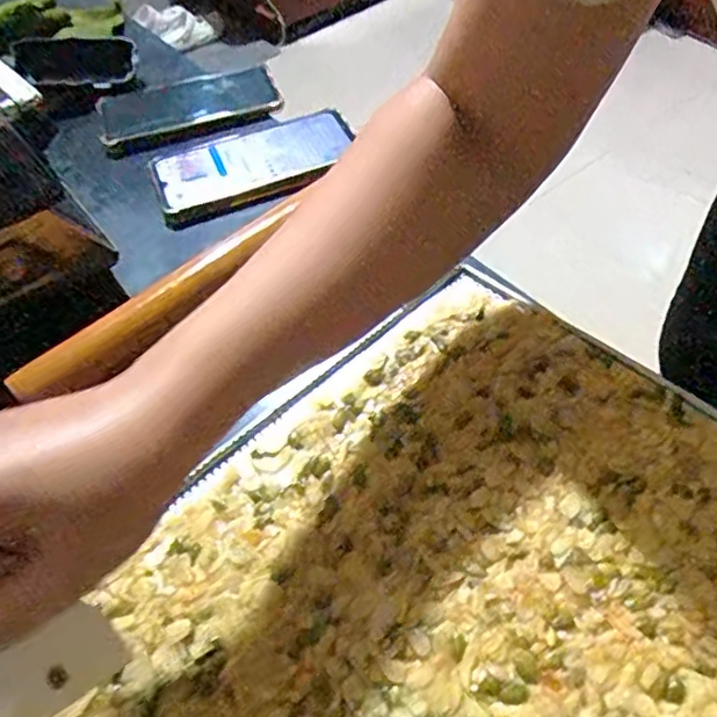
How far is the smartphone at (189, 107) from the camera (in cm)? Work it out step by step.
Opposite edges: (100, 123), (274, 85)
Physical size parallel to the image plane ≈ 16.3 cm
Size in the image = √((274 − 100)² + (123 − 85)²) = 178 px
Focal length ≈ 680 px
Distance = focal length × physical size ÷ size in the image = 680 × 16.3 ÷ 178 = 62.3 cm
